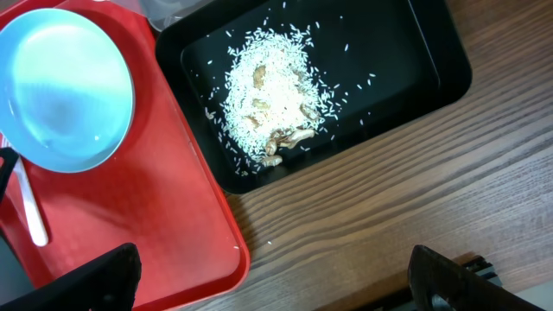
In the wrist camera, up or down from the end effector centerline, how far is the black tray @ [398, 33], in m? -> 0.066 m up.
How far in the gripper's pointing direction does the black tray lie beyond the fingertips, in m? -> Approximately 0.245 m.
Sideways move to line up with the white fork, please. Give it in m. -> 0.316 m to the left.
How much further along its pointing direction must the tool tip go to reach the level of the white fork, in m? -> Approximately 0.220 m.
